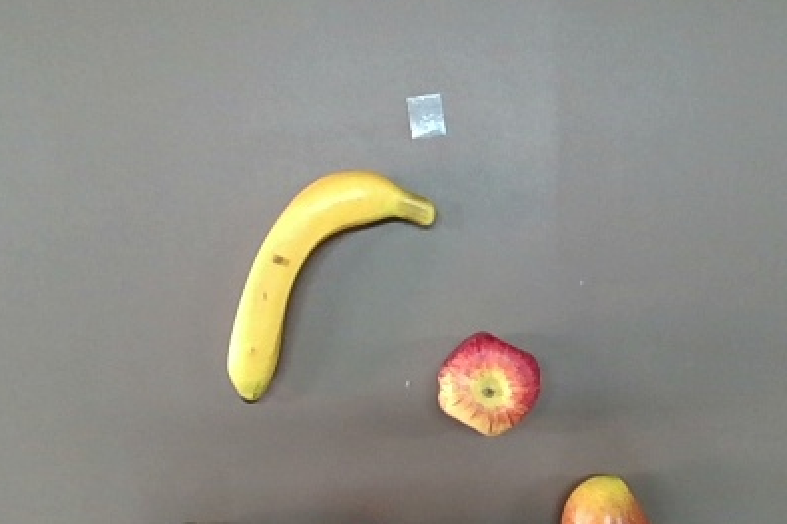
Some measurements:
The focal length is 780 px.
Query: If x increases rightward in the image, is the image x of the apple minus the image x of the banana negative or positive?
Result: positive
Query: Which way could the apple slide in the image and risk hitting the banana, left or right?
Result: left
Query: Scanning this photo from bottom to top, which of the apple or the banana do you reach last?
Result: the banana
